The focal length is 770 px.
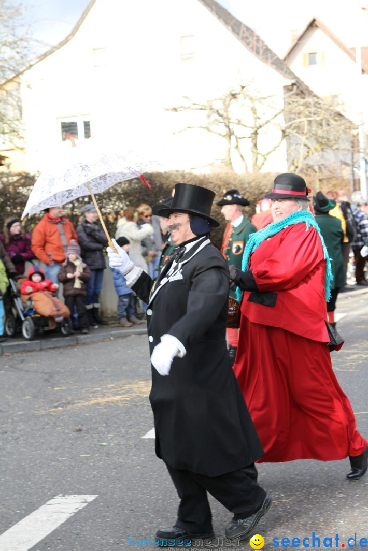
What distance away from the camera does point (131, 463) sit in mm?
5499

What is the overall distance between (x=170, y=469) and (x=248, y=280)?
4.30 ft

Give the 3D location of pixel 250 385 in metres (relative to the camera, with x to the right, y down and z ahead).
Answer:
(0.41, 0.69, 4.80)

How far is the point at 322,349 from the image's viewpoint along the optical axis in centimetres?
475

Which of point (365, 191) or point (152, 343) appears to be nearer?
point (152, 343)

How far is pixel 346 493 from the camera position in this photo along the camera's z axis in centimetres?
463

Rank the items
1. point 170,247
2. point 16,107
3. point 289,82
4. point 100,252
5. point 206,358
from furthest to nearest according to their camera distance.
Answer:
point 289,82, point 16,107, point 100,252, point 170,247, point 206,358

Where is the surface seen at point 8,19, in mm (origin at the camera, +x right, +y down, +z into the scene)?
(-3355, -4876, 14657)

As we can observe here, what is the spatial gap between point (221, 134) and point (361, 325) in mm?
13410

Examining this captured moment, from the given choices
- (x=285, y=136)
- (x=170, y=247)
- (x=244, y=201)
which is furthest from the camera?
(x=285, y=136)

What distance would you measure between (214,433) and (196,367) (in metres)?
0.34

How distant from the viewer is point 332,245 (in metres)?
9.34

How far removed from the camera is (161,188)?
14.9 m

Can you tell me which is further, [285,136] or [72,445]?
[285,136]

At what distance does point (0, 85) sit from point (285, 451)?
11.9 meters

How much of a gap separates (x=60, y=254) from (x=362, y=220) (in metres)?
8.08

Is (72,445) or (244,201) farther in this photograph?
(244,201)

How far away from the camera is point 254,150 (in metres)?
24.4

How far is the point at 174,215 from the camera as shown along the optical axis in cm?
403

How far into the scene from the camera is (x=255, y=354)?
4793 mm

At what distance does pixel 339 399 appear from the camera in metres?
4.75

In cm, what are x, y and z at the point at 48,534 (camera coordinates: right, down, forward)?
(-75, 144, 427)

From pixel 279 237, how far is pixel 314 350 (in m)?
0.74
